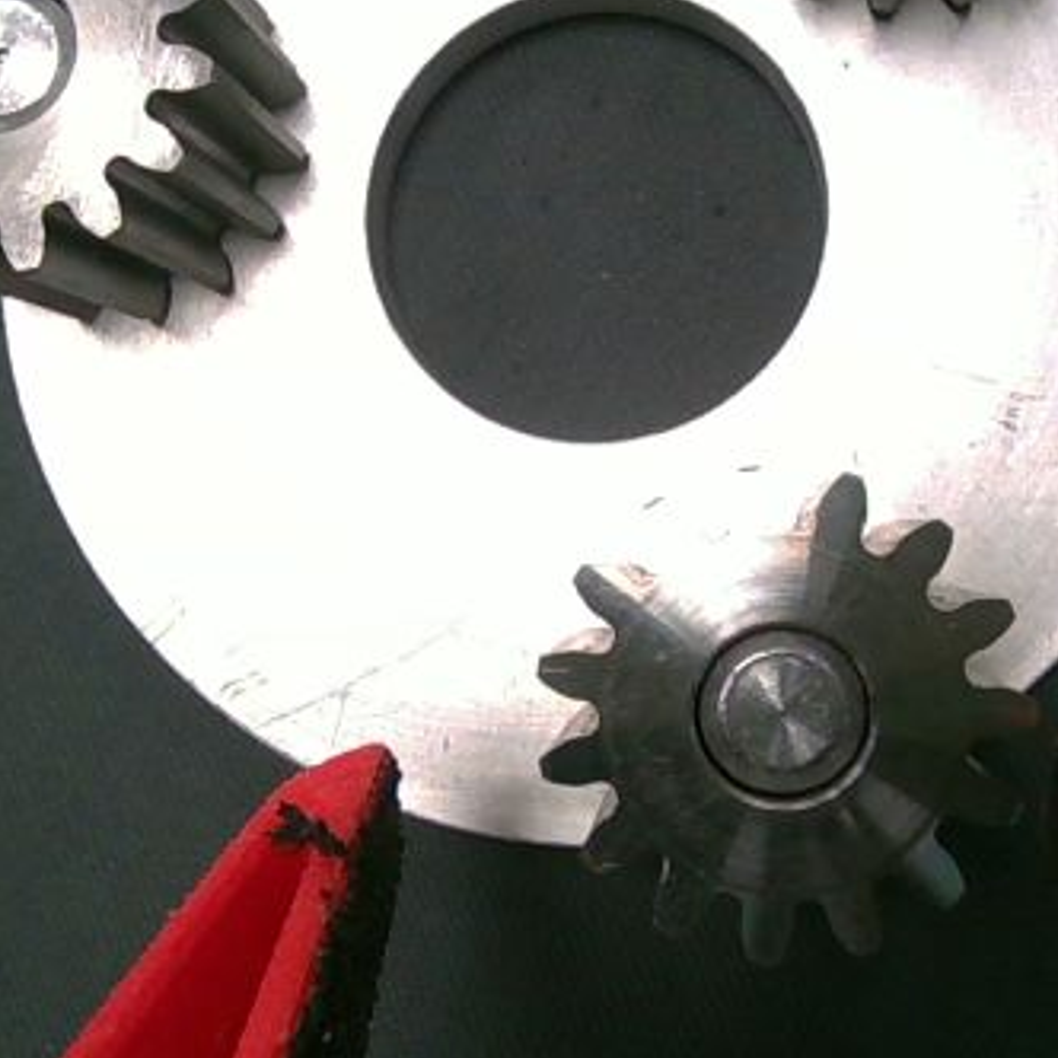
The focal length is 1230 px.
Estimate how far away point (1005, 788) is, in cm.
9.9
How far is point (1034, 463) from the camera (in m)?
0.132
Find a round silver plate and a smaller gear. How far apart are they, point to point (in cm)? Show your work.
Round silver plate: pixel (336, 549), depth: about 13.8 cm
Smaller gear: pixel (782, 728), depth: about 9.8 cm
Difference in the image plane: about 4.6 cm
Depth difference = 13.8 - 9.8 = 4.0 cm
Straight-line distance = sqrt(difference in the image plane^2 + depth difference^2) = sqrt(4.6^2 + 4.0^2) = 6.1 cm
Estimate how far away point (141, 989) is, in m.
0.068
